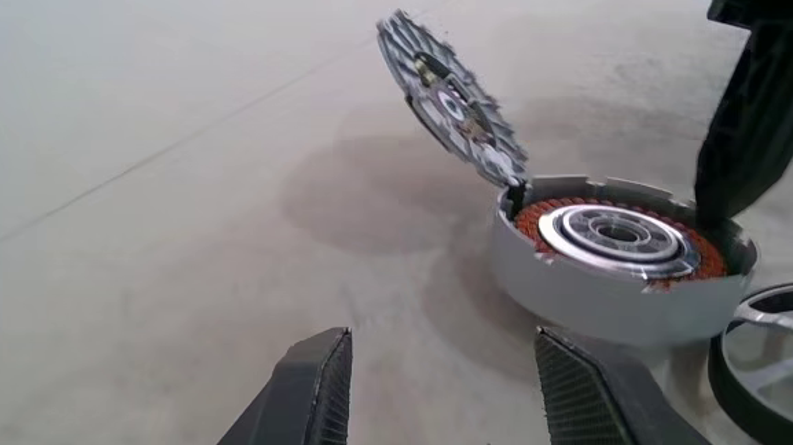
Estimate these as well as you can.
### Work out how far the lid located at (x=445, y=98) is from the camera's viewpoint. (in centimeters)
22.8 cm

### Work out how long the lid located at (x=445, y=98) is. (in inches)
3.5 in

